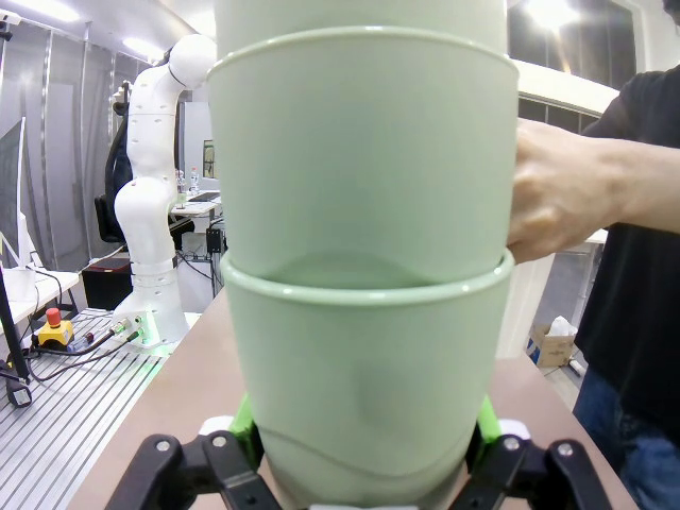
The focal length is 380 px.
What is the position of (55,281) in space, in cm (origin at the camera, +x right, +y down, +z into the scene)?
(-83.4, 2.7, 90.8)

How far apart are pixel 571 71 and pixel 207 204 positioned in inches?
195.84

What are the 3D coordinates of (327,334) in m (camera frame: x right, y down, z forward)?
(-0.002, 0.012, 0.071)

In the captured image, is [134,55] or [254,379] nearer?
[254,379]

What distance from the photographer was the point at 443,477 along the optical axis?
0.09 meters

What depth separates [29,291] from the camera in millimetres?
779

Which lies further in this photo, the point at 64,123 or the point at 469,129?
the point at 64,123

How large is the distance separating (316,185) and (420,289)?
0.087 feet

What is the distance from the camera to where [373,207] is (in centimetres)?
6.5

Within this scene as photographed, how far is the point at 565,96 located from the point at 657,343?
220.50 inches

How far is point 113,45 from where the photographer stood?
10.250 ft

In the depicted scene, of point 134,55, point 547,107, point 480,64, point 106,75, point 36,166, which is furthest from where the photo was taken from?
point 547,107

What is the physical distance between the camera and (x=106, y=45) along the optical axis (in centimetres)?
303.4

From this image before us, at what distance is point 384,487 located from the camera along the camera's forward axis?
0.288 feet

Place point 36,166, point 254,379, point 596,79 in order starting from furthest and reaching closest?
point 596,79
point 36,166
point 254,379

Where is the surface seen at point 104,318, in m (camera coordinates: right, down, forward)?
(-0.676, 0.133, 0.952)

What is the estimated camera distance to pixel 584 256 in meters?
1.87

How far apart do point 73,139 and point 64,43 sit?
995 millimetres

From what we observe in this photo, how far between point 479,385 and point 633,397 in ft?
1.85

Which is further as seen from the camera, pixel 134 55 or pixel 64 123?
pixel 134 55

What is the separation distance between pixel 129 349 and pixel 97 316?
0.26 m

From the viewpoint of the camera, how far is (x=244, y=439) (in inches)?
4.02

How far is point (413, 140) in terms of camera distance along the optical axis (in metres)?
0.06
